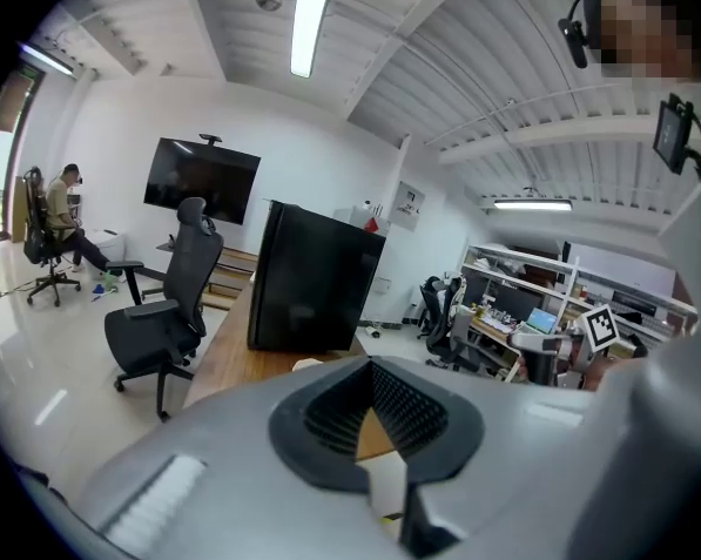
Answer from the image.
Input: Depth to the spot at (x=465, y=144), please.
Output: Around 1.69 meters
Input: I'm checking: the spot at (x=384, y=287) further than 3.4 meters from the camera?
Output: No
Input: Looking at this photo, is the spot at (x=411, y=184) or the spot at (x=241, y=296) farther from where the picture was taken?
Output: The spot at (x=411, y=184)
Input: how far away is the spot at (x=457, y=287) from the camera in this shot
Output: Around 1.50 meters
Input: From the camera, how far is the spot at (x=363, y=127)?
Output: Around 1.94 meters
